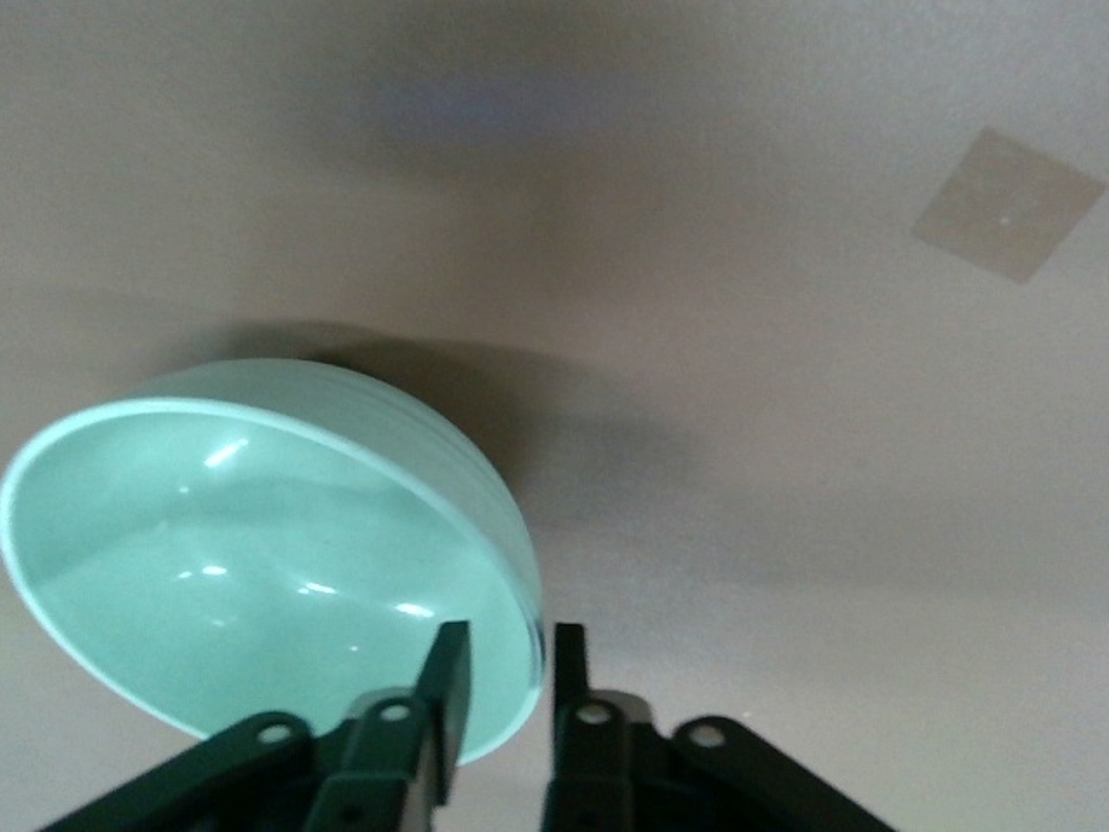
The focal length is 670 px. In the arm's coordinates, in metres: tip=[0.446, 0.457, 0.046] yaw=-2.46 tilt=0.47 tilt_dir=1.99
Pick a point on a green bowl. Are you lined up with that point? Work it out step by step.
Green bowl: pixel (241, 557)
Where the gripper would land: (525, 611)
Error right in the image ≈ -0.090 m
Error up in the image ≈ -0.006 m, after correcting for the viewing angle (in raw pixels, the point is above the landing spot)
Image right, in the arm's axes = (cos(yaw), sin(yaw)) = (cos(-2.46), sin(-2.46)) = (-0.777, -0.630)
Image up, in the arm's axes = (-sin(yaw), cos(yaw)) = (0.630, -0.777)
Move = error right · image right + error up · image up = -0.090 · (-0.777, -0.630) + (-0.006) · (0.630, -0.777) = (0.066, 0.061) m
New position = tip + move = (0.446, 0.457) + (0.066, 0.061) = (0.512, 0.518) m
Length of the move = √(0.066² + 0.061²) = 0.090 m
Lined up (within 0.02 m)? 0.090 ≥ 0.02, so no
